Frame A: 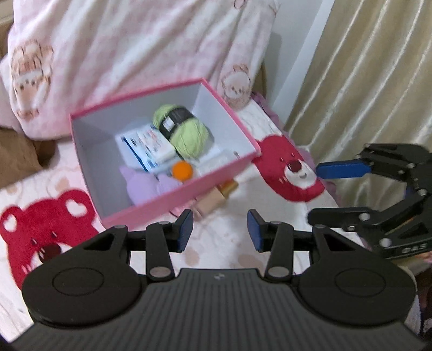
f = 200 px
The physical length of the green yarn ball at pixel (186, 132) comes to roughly 12.9 cm.
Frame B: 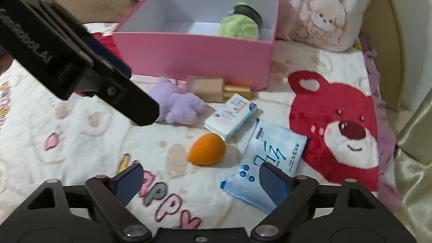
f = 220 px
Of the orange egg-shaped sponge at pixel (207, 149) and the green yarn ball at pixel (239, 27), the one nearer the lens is the orange egg-shaped sponge.
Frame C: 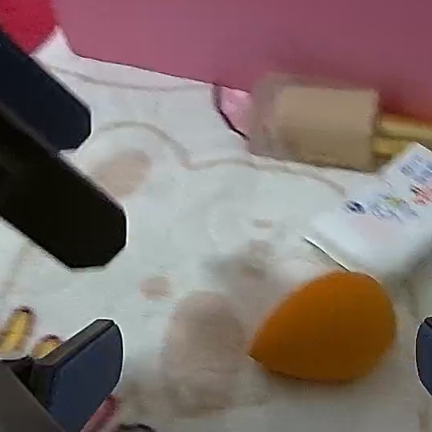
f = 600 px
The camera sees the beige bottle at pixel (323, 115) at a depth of 29.1 cm.
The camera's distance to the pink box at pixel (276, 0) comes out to 27.9 cm.
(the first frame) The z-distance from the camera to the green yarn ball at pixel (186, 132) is 37.1 cm.
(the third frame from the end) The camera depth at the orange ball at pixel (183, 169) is 36.8 cm.
